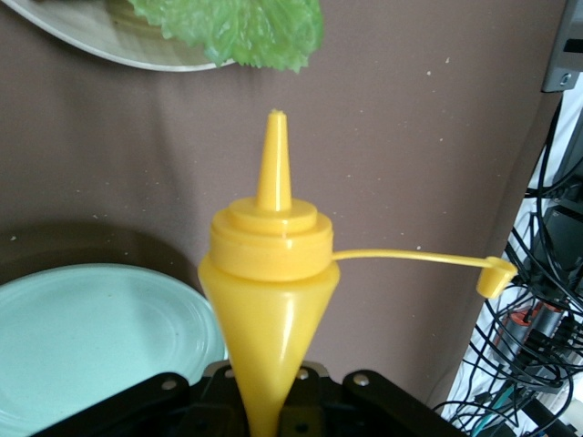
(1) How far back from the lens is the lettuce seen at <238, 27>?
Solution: 168 mm
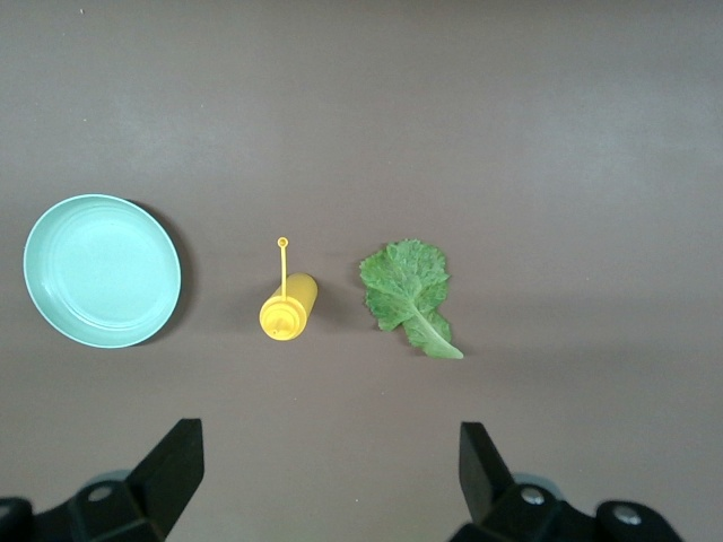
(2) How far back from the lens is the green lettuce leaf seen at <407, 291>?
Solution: 558 mm
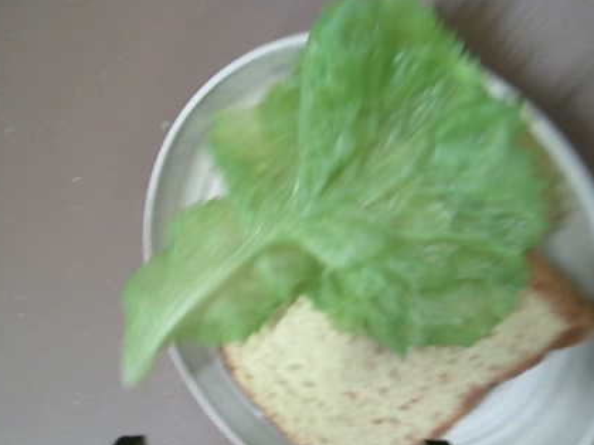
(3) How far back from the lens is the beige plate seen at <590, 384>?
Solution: 176 mm
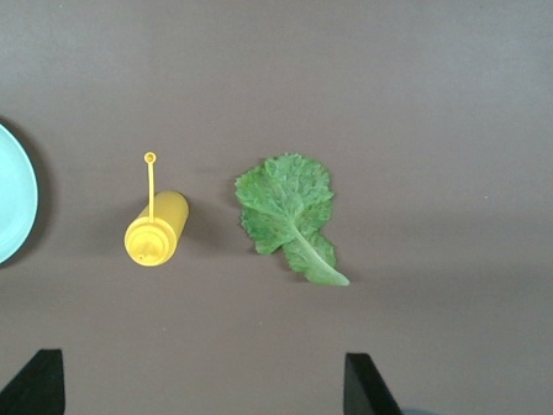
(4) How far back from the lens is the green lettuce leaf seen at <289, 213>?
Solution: 557 mm
